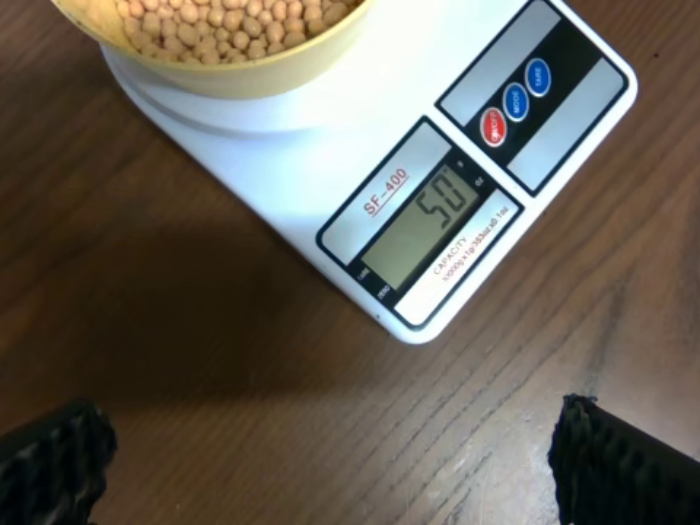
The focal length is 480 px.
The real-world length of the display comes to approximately 5.0 cm.
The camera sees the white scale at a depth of 18.2 cm.
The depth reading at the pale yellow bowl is 14.8 cm.
